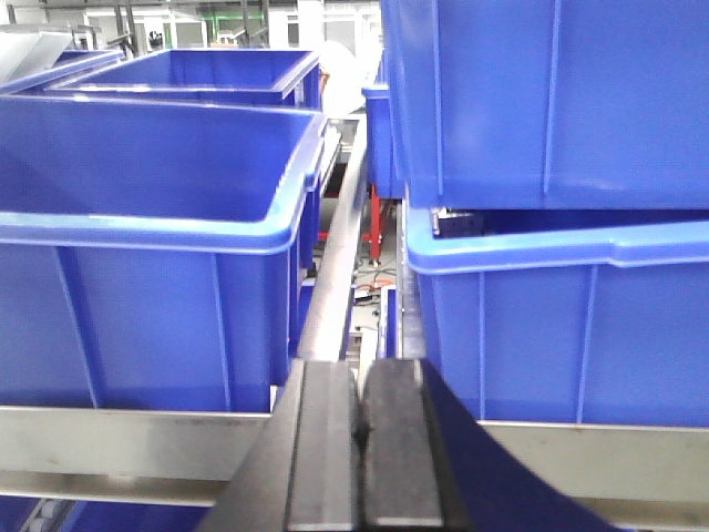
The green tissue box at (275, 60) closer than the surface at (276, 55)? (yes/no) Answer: no green tissue box visible
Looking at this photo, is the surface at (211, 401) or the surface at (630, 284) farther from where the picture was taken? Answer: surface at (211, 401)
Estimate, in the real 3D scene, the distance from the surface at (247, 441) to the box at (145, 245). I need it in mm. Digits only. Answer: 179
